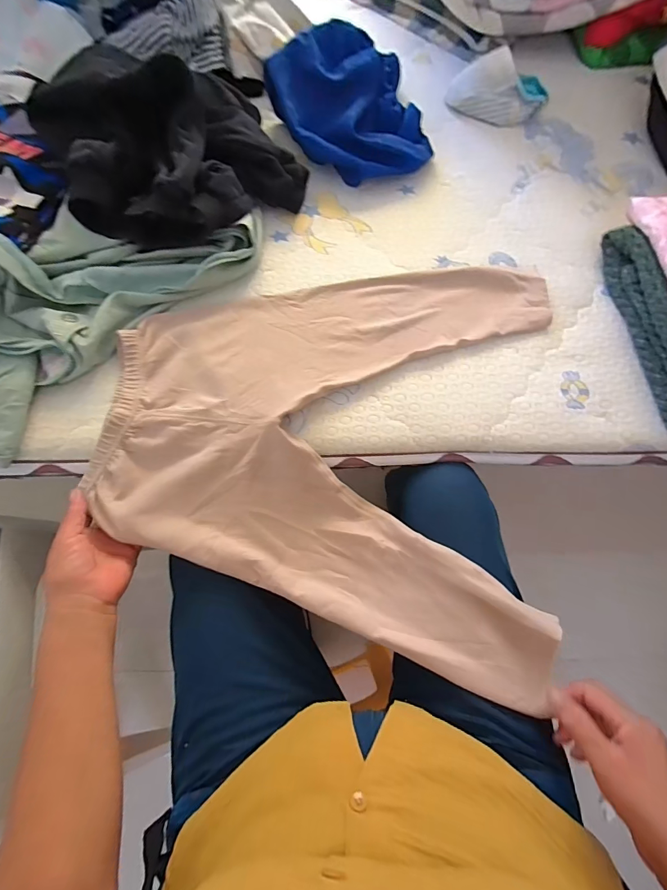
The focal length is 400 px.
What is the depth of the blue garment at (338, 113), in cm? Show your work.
Edge pixels: (312, 26), (376, 179)
Actual span: about 24.3 cm
Span in pixels = sqrt((376 - 312)^2 + (179 - 26)^2) = 166 px
Depth = focal length * actual span / span in pixels = 400 * 24.3 / 166 = 58.6 cm
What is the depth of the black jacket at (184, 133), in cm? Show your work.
Edge pixels: (51, 153), (294, 154)
Actual span: about 31.7 cm
Span in pixels = sqrt((294 - 51)^2 + (154 - 153)^2) = 243 px
Depth = focal length * actual span / span in pixels = 400 * 31.7 / 243 = 52.2 cm
